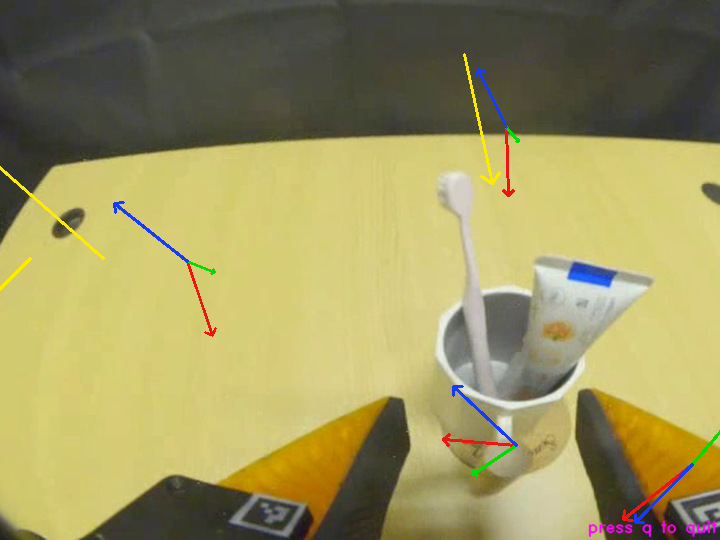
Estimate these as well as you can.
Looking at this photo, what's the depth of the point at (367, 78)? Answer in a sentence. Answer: The distance between the lens and the point at (367, 78) is 558 millimeters.
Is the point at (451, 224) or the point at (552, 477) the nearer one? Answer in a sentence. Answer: Between the point at (451, 224) and the point at (552, 477), the lens is nearest to the point at (552, 477).
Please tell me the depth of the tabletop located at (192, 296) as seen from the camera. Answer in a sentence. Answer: Relative to the camera, the tabletop located at (192, 296) sits at a depth of 413 millimeters.
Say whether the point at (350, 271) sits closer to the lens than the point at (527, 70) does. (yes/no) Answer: yes
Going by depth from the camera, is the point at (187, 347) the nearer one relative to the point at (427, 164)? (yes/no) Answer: yes
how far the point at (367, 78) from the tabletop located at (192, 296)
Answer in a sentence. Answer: The segment joining the point at (367, 78) and the tabletop located at (192, 296) has a length of 414 millimeters.
